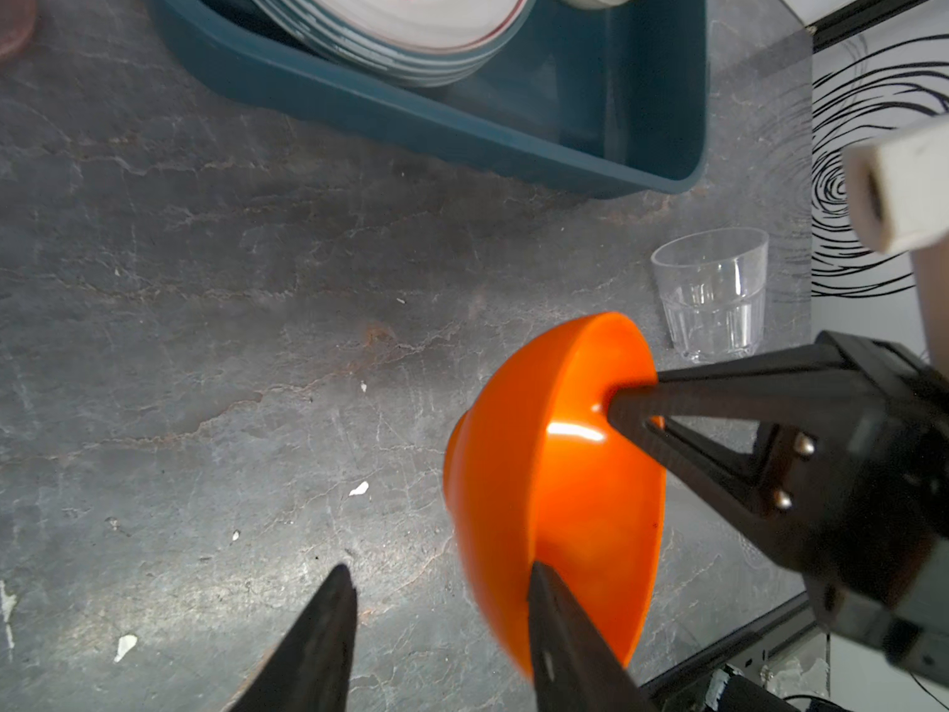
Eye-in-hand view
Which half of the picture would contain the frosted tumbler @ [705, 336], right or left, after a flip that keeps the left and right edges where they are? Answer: right
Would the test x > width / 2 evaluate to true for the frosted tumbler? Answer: yes
